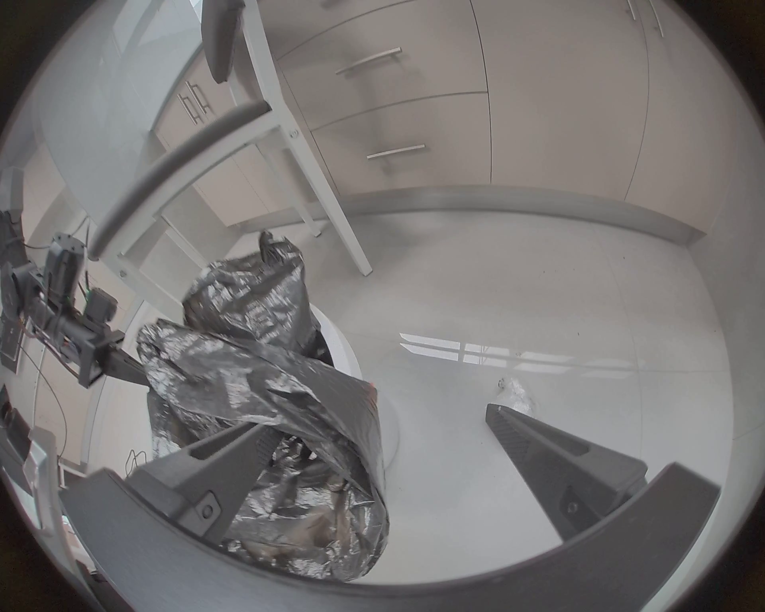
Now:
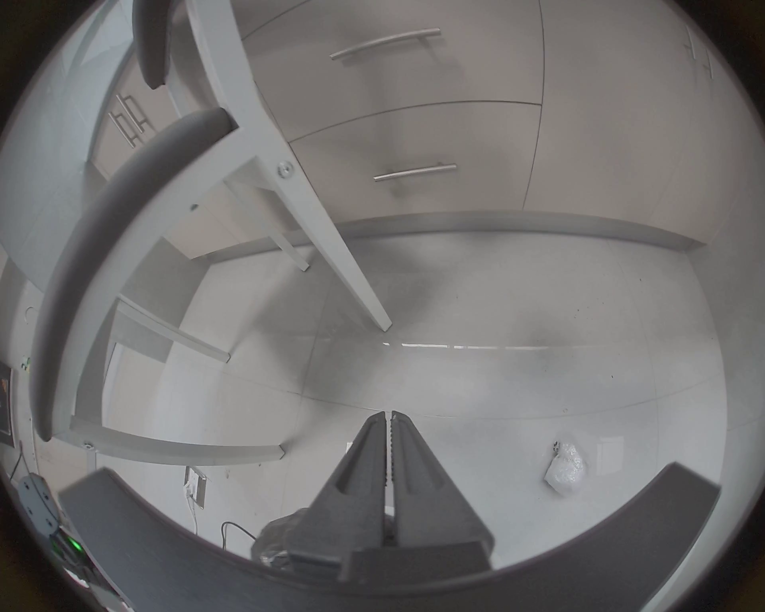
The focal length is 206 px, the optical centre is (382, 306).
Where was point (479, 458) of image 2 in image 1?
[423, 384]
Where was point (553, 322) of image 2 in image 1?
[517, 278]
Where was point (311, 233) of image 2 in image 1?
[306, 173]
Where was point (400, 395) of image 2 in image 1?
[366, 322]
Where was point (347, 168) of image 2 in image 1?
[350, 151]
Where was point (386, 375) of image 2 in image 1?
[358, 307]
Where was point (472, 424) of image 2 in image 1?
[421, 351]
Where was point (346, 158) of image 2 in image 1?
[349, 144]
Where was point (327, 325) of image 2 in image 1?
[324, 272]
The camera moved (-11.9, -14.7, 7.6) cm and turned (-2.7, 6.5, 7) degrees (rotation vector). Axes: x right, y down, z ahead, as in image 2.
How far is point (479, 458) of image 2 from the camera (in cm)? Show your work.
In image 1: (423, 384)
Lens distortion: too large to triangulate
Depth ≈ 28.3 cm
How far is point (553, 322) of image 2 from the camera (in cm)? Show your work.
In image 1: (517, 278)
Lens distortion: too large to triangulate
Depth ≈ 35.2 cm
